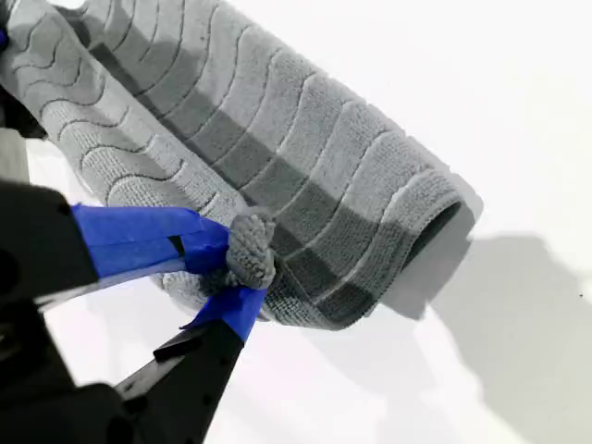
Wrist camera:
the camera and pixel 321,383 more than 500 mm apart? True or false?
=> False.
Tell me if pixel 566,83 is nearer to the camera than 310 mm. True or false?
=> True.
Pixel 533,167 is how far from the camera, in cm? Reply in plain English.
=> Pixel 533,167 appears at a camera distance of 16.3 cm.
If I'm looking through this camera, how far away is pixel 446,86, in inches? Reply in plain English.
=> In camera coordinates, pixel 446,86 has a depth of 7.0 in.
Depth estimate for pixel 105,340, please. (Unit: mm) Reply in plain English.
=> The estimated depth of pixel 105,340 from the camera is 427 mm.
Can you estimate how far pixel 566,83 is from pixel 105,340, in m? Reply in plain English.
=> Measured point to point, pixel 105,340 and pixel 566,83 are 0.438 m apart.
